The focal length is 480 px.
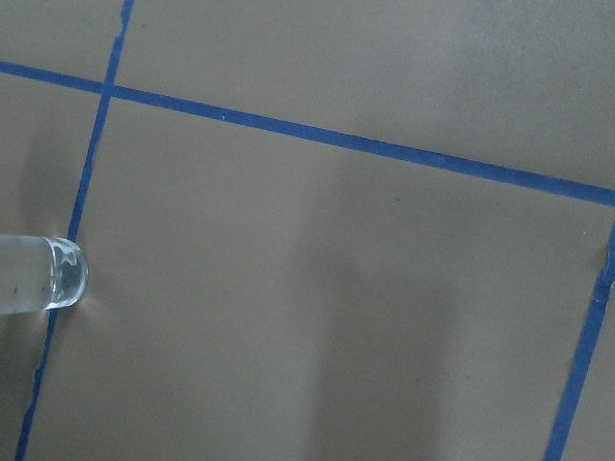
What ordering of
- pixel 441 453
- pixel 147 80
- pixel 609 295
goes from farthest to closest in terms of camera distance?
pixel 147 80, pixel 441 453, pixel 609 295

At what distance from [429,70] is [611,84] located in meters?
0.115

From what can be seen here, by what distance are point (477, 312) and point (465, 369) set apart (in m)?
0.040

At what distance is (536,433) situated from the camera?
1.018 feet

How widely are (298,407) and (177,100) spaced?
26.0 centimetres

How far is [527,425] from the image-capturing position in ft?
1.024

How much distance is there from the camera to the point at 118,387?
1.311ft

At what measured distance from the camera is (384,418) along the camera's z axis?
338 millimetres

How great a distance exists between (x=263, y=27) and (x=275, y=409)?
0.961 feet

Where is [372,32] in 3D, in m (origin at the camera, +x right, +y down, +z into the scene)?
(0.047, -0.143, 0.347)

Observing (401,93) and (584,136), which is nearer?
(584,136)

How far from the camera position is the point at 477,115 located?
0.325m

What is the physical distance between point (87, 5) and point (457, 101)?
12.78 inches

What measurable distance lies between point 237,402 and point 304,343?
0.073 meters

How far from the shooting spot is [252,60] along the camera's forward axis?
37.3cm

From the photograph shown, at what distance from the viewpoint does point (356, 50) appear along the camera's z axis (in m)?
0.350

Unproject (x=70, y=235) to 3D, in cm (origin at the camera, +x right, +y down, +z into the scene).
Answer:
(-20.5, 0.4, 41.7)

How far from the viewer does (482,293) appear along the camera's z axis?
32.2cm

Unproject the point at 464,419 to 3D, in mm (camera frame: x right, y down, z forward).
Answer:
(107, 129, 323)

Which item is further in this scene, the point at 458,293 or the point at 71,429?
the point at 71,429

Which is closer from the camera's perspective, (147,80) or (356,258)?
(356,258)

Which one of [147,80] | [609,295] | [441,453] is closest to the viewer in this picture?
[609,295]

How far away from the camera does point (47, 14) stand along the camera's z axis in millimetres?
430
